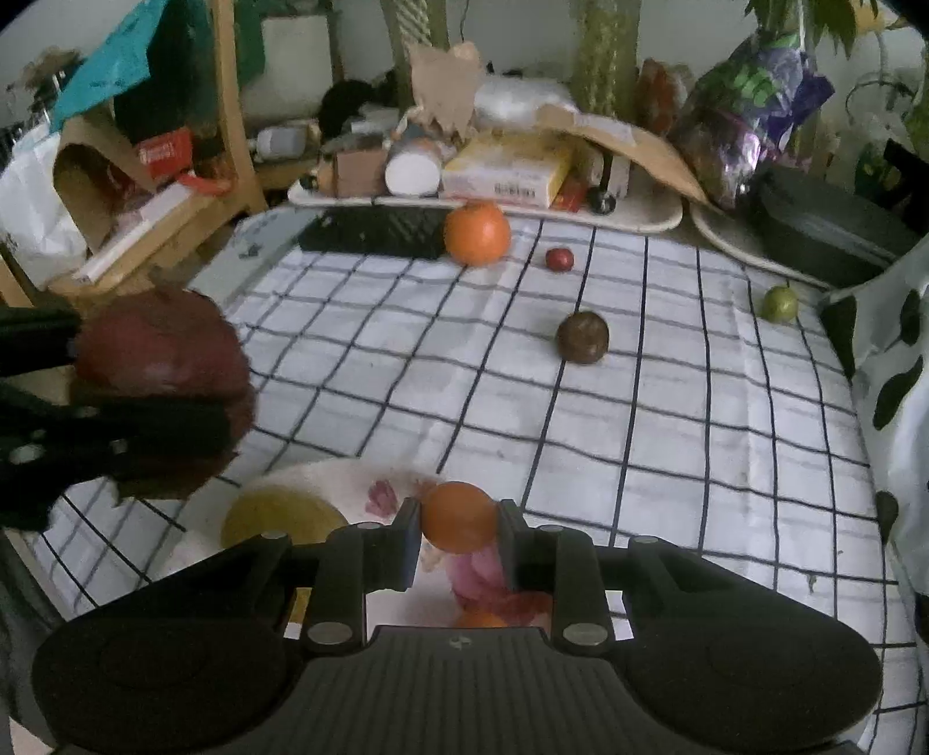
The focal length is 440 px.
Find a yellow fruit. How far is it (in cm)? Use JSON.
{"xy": [279, 517], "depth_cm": 15.3}
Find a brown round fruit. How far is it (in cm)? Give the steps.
Location: (582, 337)
Opposite edges: (555, 337), (609, 337)
Size in pixels = 609 - 555 = 54 px
True size ≈ 3.3 cm
Distance = focal length × true size / size in pixels = 440 × 3.3 / 54 = 26.9 cm
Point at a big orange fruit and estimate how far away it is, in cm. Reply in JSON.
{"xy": [478, 233], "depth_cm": 29.8}
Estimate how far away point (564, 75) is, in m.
0.704
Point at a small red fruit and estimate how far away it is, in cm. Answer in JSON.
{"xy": [559, 259], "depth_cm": 30.6}
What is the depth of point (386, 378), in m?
0.265
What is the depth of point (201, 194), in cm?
63.3
